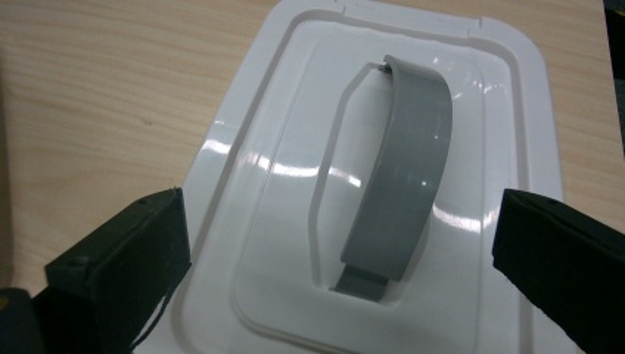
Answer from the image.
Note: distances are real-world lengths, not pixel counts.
[INFO] measured distance the spot at pixel (584, 78) to the spot at pixel (329, 322): 21.0 cm
[INFO] the worktop at (111, 95) depth (from camera): 18.3 cm
[INFO] distance from camera to the spot at pixel (137, 179): 16.0 cm
